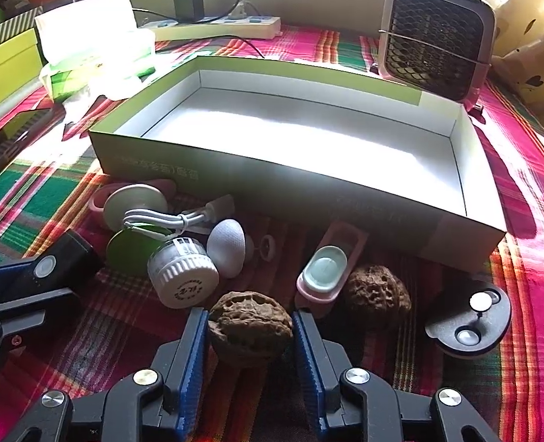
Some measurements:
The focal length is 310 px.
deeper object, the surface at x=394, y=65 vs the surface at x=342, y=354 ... the surface at x=394, y=65
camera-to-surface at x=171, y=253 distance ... 11.9 cm
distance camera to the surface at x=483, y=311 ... 10.3 cm
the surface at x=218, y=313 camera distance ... 10.6 cm
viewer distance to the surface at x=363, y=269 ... 12.4 cm
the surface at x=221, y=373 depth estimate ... 11.1 cm
